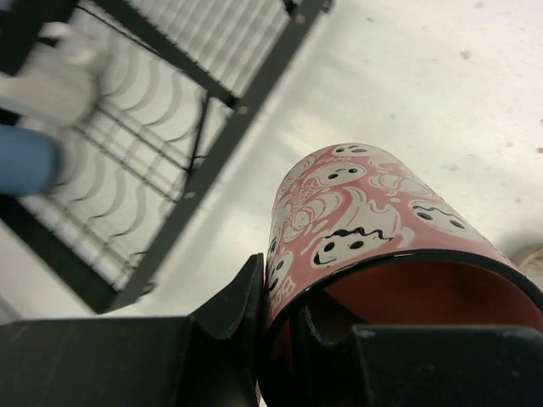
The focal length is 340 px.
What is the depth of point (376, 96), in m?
0.323
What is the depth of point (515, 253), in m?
0.288
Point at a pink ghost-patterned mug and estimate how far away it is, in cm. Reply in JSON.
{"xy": [362, 233], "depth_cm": 9.3}
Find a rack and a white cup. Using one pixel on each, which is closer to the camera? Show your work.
Rack: at (195, 67), depth ≈ 22.1 cm
White cup: at (53, 89), depth ≈ 34.6 cm
Compare the depths: 22.1 < 34.6
Closer to the camera: rack
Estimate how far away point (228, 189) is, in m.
0.363
